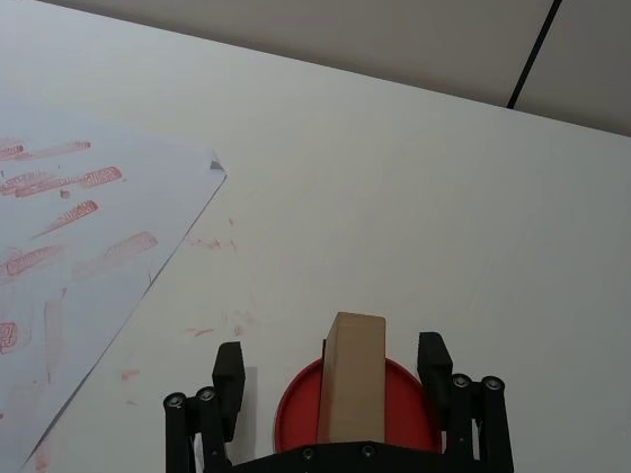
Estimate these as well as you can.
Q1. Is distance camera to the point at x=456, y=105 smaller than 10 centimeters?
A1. No

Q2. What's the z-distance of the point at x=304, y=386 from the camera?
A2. The point at x=304, y=386 lies at roughly 19.1 centimeters from the camera.

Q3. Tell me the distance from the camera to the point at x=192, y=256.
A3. The point at x=192, y=256 is at a depth of 24.2 centimeters.

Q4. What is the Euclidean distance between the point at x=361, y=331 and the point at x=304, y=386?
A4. The segment joining the point at x=361, y=331 and the point at x=304, y=386 has a length of 4.0 centimeters.

